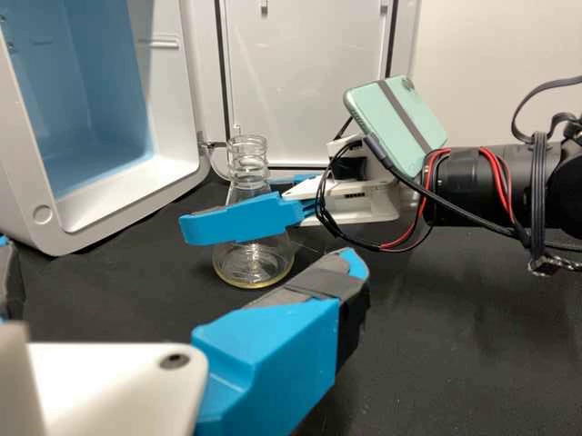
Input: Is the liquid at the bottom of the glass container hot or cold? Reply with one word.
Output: Unknown
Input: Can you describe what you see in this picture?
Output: A robot arm with a phone strapped to it has its blue-fingered gripper at a clear glass flask on a black surface, in front of an open white box with a blue interior, while another blue-fingered gripper is in the foreground.
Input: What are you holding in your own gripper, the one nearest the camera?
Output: Nothing that I can see
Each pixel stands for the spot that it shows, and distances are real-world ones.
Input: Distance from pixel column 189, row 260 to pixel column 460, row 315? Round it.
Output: Somewhere around 0.26 metres.
